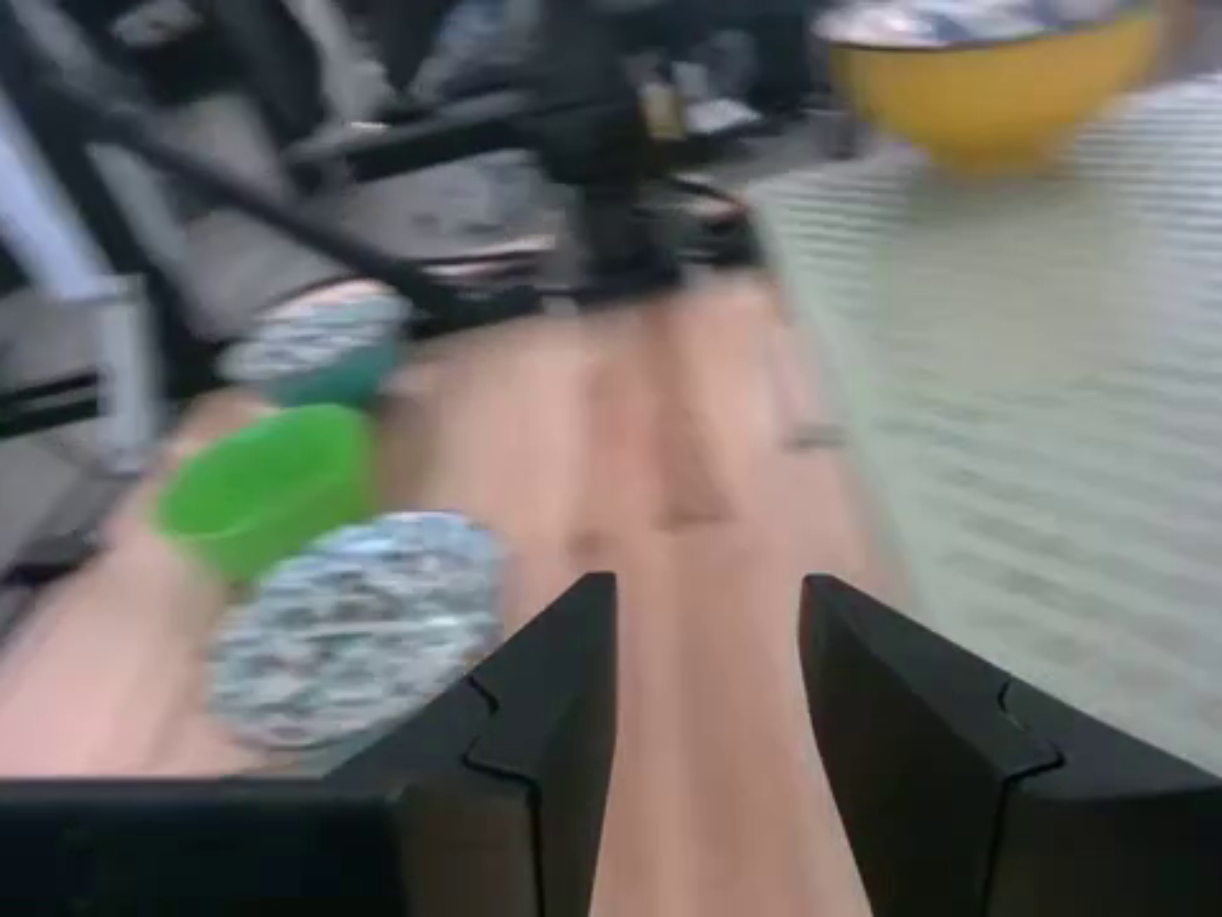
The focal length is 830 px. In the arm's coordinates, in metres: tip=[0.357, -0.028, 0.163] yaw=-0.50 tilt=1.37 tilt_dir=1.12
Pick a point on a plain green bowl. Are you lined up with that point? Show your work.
Plain green bowl: at (255, 487)
Going straight down, the gripper lands at: (750, 799)
Error right in the picture ~ -0.271 m
Error up in the picture ~ 0.326 m
Picture right, in the arm's axes = (cos(yaw), sin(yaw)) = (cos(-0.50), sin(-0.50)) = (0.878, -0.479)
Picture up, in the arm's axes = (-sin(yaw), cos(yaw)) = (0.479, 0.878)
Move = error right * picture right + error up * picture up = -0.271 * (0.878, -0.479) + 0.326 * (0.479, 0.878) = (-0.082, 0.416) m
Target = tip + move = (0.357, -0.028) + (-0.082, 0.416) = (0.275, 0.388) m
Distance to move = sqrt((-0.082)**2 + 0.416**2) = 0.424 m
Lined up (within 0.02 m)? 0.424 >= 0.02, so no
